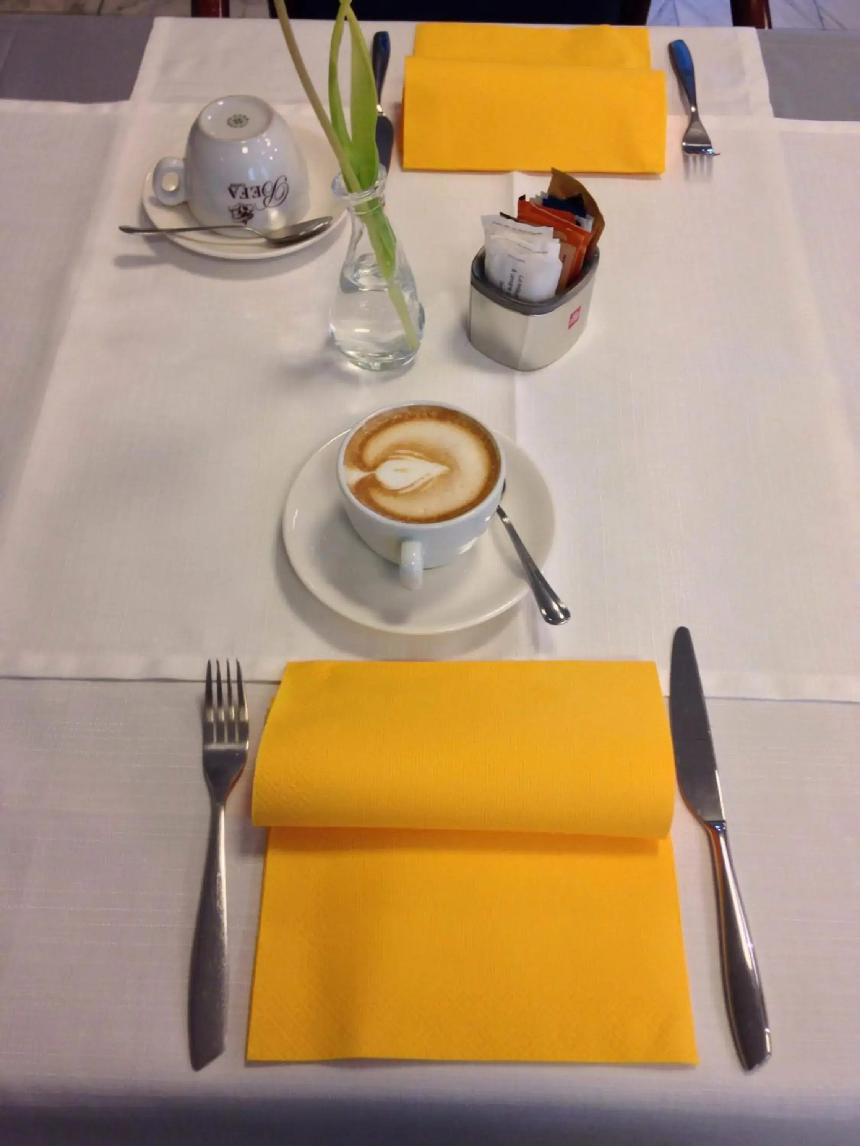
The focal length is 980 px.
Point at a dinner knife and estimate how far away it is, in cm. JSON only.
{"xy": [717, 834], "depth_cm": 46.6}
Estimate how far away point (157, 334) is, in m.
0.64
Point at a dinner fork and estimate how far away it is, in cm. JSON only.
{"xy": [212, 891], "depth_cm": 45.2}
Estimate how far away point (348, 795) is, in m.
0.45
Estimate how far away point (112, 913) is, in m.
0.45
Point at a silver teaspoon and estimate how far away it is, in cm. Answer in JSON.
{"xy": [268, 236], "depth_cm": 65.4}
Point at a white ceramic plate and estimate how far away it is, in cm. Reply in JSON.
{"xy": [378, 577], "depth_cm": 52.9}
